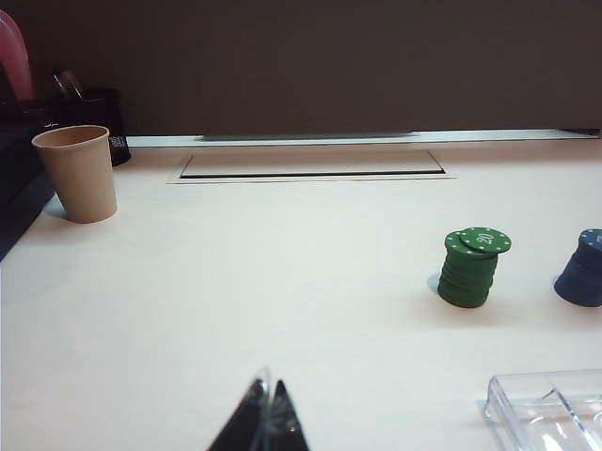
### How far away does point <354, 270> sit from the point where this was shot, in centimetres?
39.9 cm.

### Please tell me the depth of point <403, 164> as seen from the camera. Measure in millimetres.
Maybe 630 mm.

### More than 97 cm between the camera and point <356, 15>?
No.

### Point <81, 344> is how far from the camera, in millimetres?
It's roughly 321 mm from the lens.

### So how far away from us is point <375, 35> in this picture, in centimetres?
The camera is 62.1 cm from point <375, 35>.

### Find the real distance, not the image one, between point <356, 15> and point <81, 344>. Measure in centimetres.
Somewhere around 53.7 cm.

